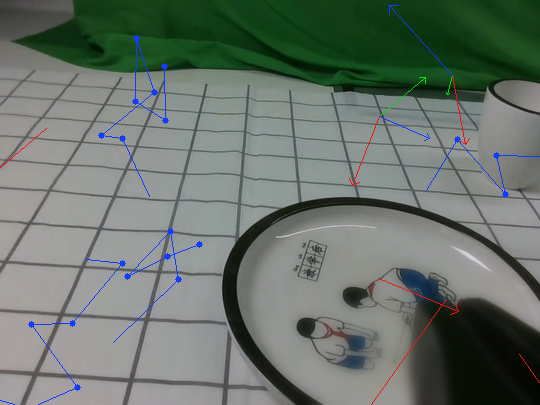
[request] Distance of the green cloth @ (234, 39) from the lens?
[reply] Close to 60.9 cm.
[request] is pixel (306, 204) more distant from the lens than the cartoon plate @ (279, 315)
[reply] yes
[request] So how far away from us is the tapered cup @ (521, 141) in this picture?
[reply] Around 40.2 cm.
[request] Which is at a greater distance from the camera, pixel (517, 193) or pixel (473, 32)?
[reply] The more distant is pixel (473, 32).
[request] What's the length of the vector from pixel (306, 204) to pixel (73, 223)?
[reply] Approximately 16.0 cm.
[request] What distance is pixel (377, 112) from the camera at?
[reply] The depth is 54.2 cm.
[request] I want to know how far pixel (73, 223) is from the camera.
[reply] Estimated at 34.7 cm.
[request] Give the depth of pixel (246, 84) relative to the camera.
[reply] About 57.9 cm.
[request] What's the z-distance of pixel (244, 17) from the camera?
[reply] The depth is 59.5 cm.
